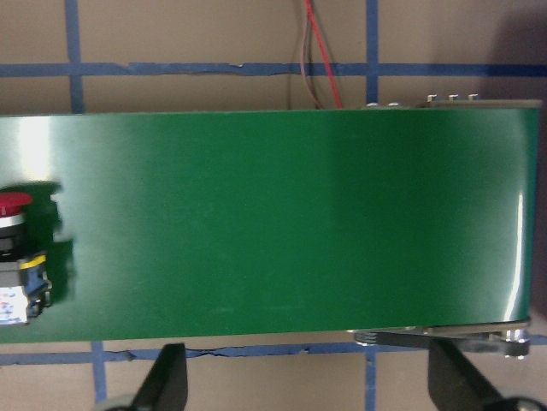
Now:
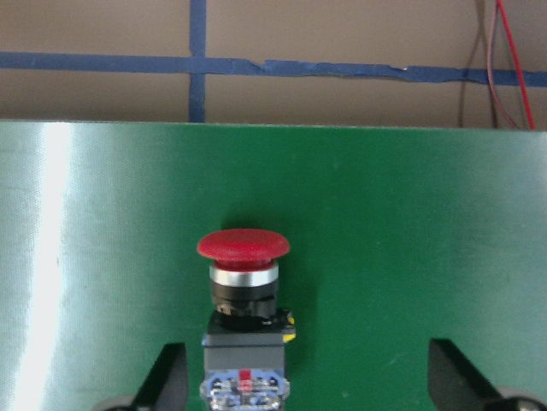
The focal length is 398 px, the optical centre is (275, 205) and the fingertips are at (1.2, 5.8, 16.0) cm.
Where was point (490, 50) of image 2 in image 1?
[303, 47]
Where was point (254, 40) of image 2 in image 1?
[118, 48]
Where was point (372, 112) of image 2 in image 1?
[215, 100]
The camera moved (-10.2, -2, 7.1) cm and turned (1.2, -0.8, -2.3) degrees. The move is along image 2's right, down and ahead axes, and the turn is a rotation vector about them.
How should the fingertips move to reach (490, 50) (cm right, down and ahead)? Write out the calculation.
In image 1: (303, 47)
Lens distortion: small
Without the rotation = (303, 47) rotated by (-1.2, 0.8, 2.3) degrees = (314, 58)
Disparity in x = 314 - 490 = -176 px
Pixels from centre = 314 - 275 = 39 px
Depth = (focal length · move right - pixels from centre · move ahead) / disparity = (398 · (-10.2) - 39 · 7.1) / (-176) = (-4059.6 - 276.9) / (-176) = -4336.5 / (-176) = 24.6 cm
Right of the camera = (x - centre x) · depth / focal length = (490 - 275) · 24.6 / 398 = 13.3 cm
Down from the camera = (y - centre y) · depth / focal length = (50 - 205) · 24.6 / 398 = -9.6 cm
Offset = (right, down, depth) - fingertips = (13.3, -9.6, 24.6) - (1.2, 5.8, 16.0) = (12.1, -15.4, 8.6) cm
Would the fingertips close on that exact spot? no
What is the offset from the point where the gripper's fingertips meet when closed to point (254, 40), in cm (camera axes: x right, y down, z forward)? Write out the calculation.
In image 1: (118, 48)
Lens distortion: small
Without the rotation = (118, 48) rotated by (-1.2, 0.8, 2.3) degrees = (132, 52)
Disparity in x = 132 - 254 = -122 px
Pixels from centre = 132 - 275 = -143 px
Depth = (focal length · move right - pixels from centre · move ahead) / disparity = (398 · (-10.2) - (-143) · 7.1) / (-122) = (-4059.6 - (-1015.3)) / (-122) = -3044.3 / (-122) = 25.0 cm
Right of the camera = (x - centre x) · depth / focal length = (254 - 275) · 25.0 / 398 = -1.3 cm
Down from the camera = (y - centre y) · depth / focal length = (40 - 205) · 25.0 / 398 = -10.4 cm
Offset = (right, down, depth) - fingertips = (-1.3, -10.4, 25.0) - (1.2, 5.8, 16.0) = (-2.5, -16.2, 9.0) cm
Would the fingertips close on that exact spot? no
